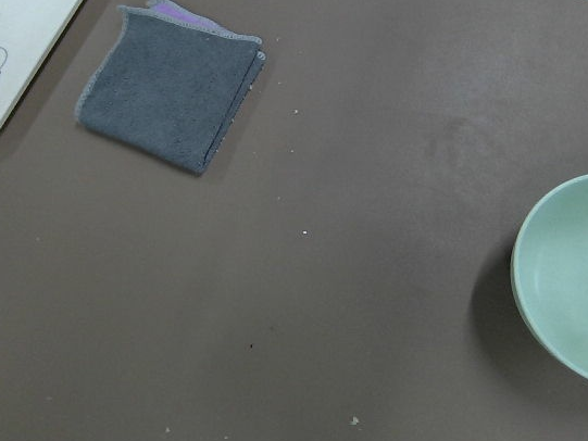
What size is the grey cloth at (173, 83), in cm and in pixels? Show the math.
True size ≈ 12.4 cm
Edge pixels: (107, 56), (236, 109)
Apparent size = √((236 − 107)² + (109 − 56)²) = 139 px
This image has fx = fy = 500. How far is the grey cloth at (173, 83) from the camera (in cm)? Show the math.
Distance from the camera = focal length × true size ÷ apparent size = 500 × 12.4 ÷ 139 = 44.6 cm
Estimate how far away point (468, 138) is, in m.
0.40
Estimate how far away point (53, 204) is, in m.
0.41
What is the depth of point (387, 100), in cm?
41.3
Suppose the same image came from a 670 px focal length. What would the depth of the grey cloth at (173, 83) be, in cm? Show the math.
Distance from the camera = focal length × true size ÷ apparent size = 670 × 12.4 ÷ 139 = 59.8 cm
